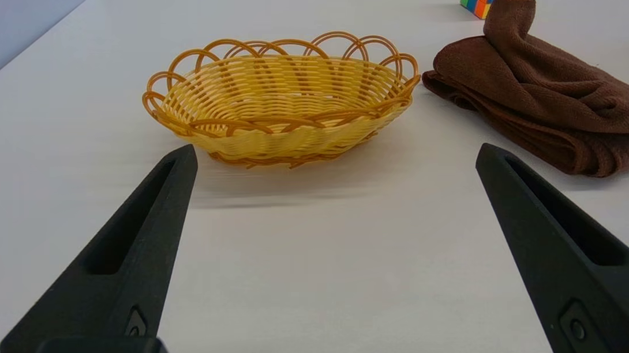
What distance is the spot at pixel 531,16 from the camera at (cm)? 28 centimeters.
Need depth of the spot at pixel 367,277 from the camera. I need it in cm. I'd estimate 20 centimeters.
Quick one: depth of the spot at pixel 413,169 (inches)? I'd say 10 inches.
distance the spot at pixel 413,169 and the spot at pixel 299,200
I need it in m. That's roughly 0.08 meters.
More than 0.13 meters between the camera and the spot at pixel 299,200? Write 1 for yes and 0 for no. 1
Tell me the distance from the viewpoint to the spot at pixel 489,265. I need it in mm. About 199 millimeters.
